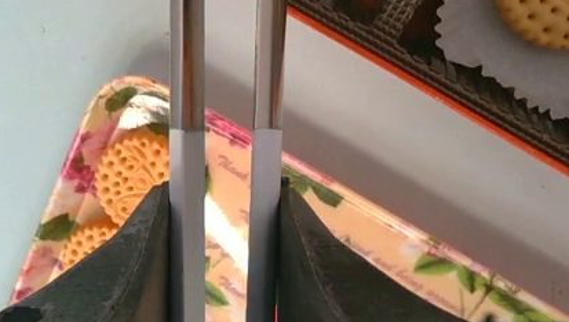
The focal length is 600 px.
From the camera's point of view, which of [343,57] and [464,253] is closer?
[343,57]

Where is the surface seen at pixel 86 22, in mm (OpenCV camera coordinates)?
(-86, -60, 248)

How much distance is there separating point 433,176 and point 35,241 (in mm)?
183

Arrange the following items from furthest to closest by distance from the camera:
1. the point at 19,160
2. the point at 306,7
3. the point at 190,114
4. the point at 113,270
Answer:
the point at 19,160
the point at 306,7
the point at 190,114
the point at 113,270

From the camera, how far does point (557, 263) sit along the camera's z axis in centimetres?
24.8

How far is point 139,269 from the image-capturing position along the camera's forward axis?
9.1 centimetres

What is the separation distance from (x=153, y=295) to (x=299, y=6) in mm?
113

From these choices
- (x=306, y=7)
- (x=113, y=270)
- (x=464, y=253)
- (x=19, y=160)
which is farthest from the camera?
(x=19, y=160)

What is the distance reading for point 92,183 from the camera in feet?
0.90

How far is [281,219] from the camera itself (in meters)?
0.12

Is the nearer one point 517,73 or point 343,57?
point 517,73

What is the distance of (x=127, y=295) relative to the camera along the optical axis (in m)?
0.08

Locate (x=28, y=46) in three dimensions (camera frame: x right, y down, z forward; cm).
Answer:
(-11.6, -5.2, 25.7)

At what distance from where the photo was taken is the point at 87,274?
0.09 meters

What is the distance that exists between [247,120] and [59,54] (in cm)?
9.0

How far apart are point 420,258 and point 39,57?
0.617 feet

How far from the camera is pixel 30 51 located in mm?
258

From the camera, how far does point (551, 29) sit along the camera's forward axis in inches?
7.89

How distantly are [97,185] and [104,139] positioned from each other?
2.0cm

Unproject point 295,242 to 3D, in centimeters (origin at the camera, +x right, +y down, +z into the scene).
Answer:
(0.2, 1.4, 10.5)

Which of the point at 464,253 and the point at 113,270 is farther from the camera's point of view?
the point at 464,253

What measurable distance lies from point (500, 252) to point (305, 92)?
0.10 metres

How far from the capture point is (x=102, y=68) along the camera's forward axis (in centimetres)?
25.4
